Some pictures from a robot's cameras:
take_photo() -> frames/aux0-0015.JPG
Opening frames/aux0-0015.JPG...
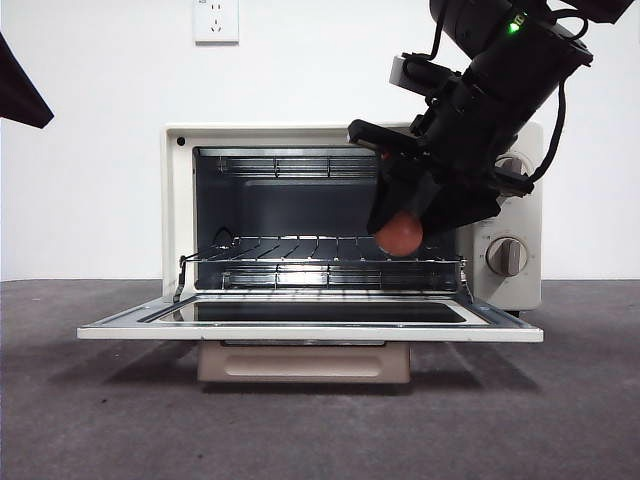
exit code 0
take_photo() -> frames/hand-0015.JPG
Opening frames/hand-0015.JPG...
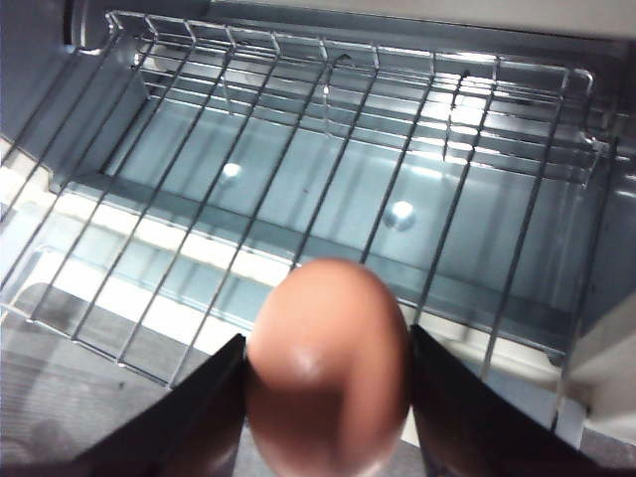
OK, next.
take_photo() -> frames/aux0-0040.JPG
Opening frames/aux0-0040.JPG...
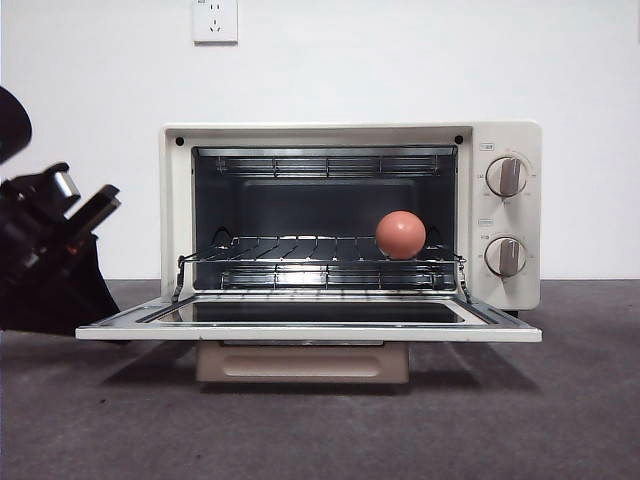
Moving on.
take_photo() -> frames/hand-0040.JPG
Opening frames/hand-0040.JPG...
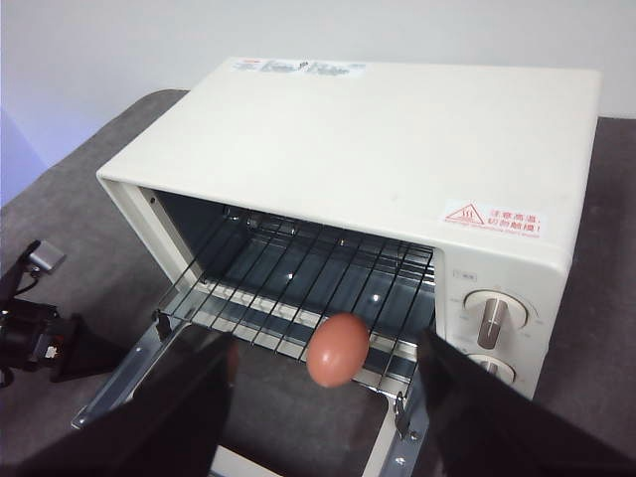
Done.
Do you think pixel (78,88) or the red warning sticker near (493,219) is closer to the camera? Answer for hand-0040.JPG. red warning sticker near (493,219)
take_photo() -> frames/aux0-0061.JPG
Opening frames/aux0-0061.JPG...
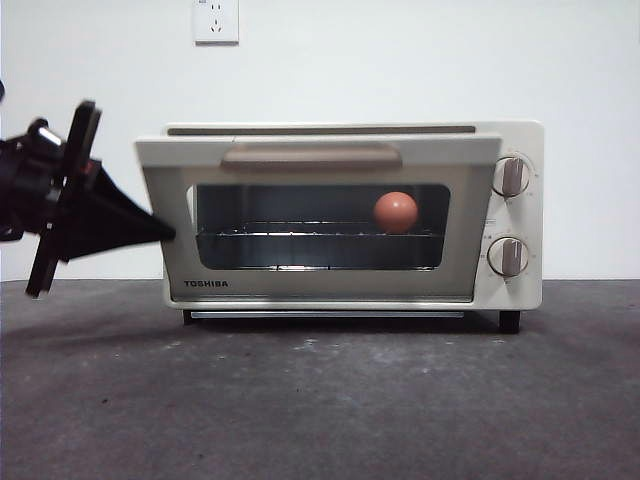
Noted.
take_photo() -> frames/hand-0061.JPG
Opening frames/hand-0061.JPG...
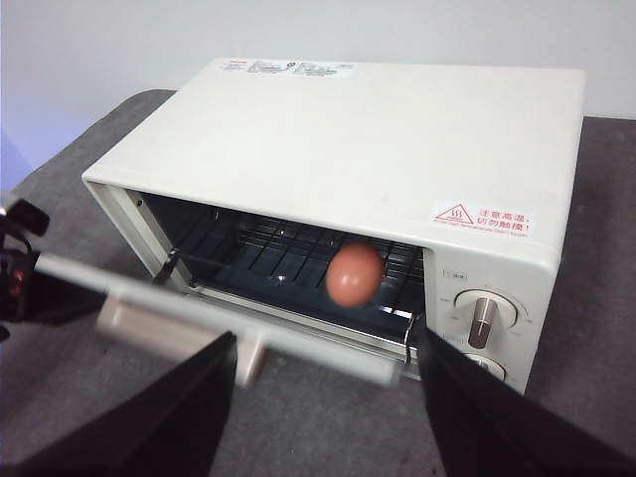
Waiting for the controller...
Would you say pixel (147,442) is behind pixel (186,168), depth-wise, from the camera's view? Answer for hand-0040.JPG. Nope
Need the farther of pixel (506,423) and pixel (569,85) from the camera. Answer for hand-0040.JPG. pixel (569,85)
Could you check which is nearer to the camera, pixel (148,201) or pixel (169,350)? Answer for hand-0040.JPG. pixel (148,201)
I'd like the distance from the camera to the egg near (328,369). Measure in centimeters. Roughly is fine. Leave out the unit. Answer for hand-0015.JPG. 10
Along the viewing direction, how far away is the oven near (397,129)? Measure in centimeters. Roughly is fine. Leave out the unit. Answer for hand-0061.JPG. 33
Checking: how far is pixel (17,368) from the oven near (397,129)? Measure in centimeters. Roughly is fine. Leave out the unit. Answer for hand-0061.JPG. 48
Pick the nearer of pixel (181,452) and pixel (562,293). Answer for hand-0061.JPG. pixel (181,452)
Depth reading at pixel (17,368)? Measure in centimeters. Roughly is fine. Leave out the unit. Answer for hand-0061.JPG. 50
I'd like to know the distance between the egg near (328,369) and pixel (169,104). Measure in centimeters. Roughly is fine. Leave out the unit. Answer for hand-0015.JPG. 25
